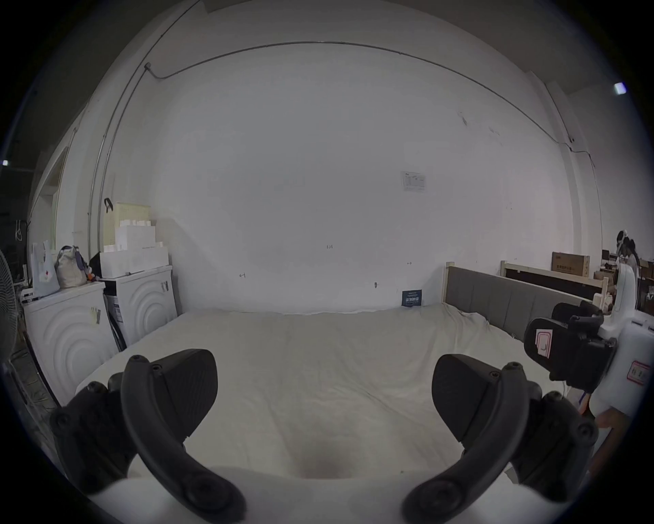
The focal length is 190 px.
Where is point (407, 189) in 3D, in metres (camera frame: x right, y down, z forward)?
(0.617, -0.559, 1.337)

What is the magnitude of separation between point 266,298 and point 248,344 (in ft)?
1.771

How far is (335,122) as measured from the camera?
124.6cm

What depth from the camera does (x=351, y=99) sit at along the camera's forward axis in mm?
1224

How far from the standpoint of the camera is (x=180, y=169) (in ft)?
3.963

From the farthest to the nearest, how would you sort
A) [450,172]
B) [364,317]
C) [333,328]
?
[450,172] → [364,317] → [333,328]

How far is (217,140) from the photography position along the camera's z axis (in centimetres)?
120.4

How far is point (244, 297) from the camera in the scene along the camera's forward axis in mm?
1339

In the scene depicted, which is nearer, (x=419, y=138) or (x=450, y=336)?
(x=450, y=336)

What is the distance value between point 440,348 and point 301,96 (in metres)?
1.959

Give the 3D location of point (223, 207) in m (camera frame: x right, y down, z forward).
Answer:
(-0.771, -0.408, 1.273)

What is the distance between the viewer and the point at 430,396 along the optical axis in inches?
18.51

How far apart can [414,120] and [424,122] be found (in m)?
0.106

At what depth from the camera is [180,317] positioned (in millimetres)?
1028

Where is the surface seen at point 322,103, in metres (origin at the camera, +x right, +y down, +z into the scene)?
(-0.041, -1.285, 1.218)

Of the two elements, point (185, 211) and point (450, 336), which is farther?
point (185, 211)

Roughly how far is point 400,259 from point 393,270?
3.85 inches

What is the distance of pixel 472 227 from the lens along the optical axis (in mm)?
1392

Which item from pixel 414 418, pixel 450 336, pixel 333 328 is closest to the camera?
pixel 414 418

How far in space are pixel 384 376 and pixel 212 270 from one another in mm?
1340

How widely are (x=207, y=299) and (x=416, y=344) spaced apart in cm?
146.7

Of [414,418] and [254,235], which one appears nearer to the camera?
[414,418]

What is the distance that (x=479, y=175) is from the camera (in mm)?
1346
